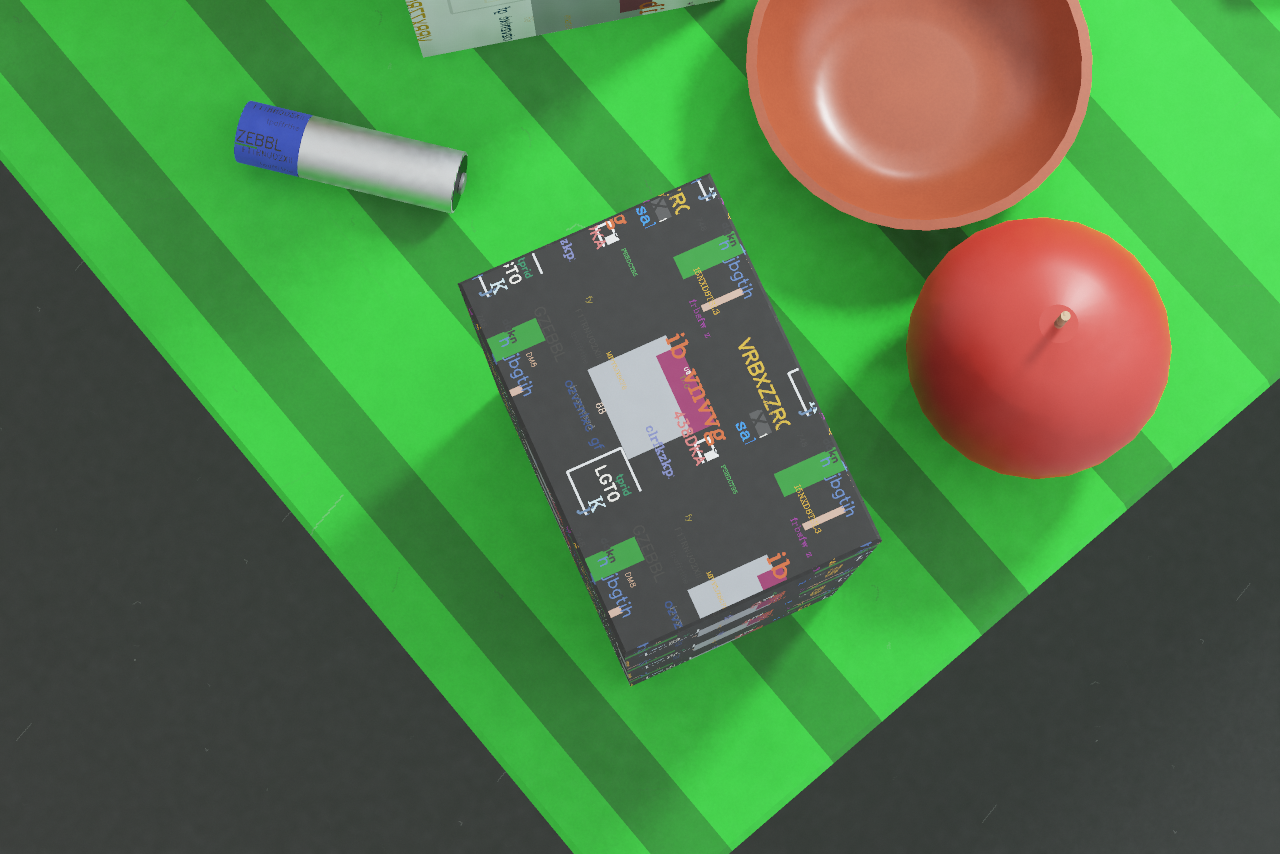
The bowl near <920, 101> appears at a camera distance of 67.3 centimeters.
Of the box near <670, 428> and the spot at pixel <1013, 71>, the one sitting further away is the spot at pixel <1013, 71>.
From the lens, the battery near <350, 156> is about 65.7 centimeters away.
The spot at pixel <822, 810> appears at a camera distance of 125.4 centimeters.
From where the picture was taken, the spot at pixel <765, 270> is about 66.9 centimeters away.
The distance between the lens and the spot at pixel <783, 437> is 51.6 centimeters.
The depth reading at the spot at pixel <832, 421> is 66.2 centimeters.
